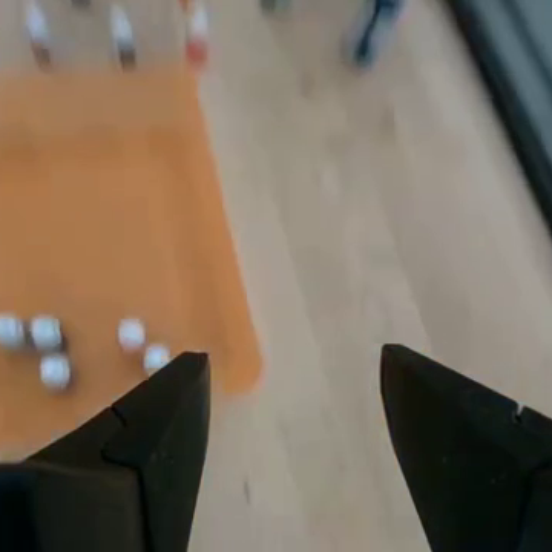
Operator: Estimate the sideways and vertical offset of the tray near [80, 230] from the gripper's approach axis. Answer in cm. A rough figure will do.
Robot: 15 to the left; 5 down
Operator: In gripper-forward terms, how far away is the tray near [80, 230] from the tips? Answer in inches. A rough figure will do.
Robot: 11
